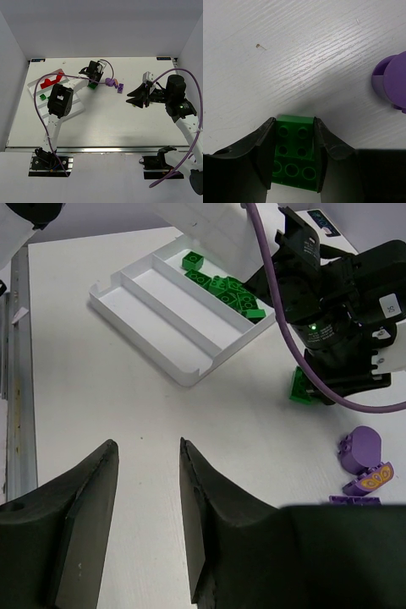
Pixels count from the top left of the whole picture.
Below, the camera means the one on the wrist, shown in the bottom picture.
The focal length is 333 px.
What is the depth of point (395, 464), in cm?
46.6
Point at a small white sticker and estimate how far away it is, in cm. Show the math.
Pixel: (389, 306)
Endpoints: (386, 296), (393, 316)
Apparent size = sqrt((393 - 386)^2 + (316 - 296)^2) = 21 px
True size ≈ 2.1 cm
Distance from the camera = focal length * true size / apparent size = 333 * 2.1 / 21 = 33.3 cm
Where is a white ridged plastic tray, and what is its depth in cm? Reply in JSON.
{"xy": [160, 311], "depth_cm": 59.8}
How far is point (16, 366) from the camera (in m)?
0.550
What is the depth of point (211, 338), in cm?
57.5
